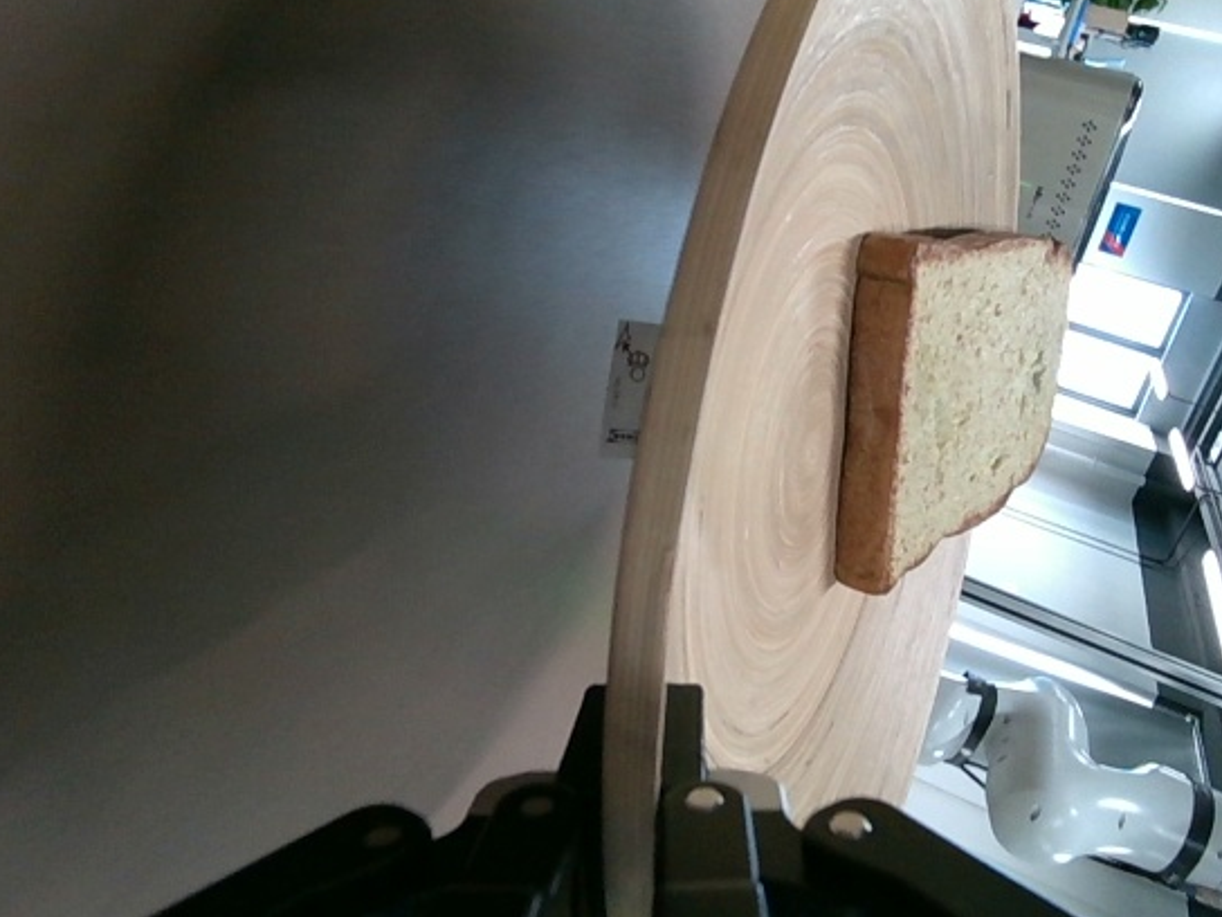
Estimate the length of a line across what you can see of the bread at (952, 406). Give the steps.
Physical size ≈ 10.9 cm
Edges: (942, 537), (966, 232)
Apparent size = √((966 - 942)² + (537 - 232)²) = 306 px
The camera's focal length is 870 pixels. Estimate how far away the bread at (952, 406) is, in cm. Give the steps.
Distance = focal length · physical size / apparent size = 870 · 10.9 / 306 = 31.0 cm
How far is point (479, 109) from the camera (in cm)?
19.9
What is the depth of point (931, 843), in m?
0.106
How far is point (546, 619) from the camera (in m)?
0.347
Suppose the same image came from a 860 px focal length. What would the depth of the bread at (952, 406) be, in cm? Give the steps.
Distance = focal length · physical size / apparent size = 860 · 10.9 / 306 = 30.6 cm
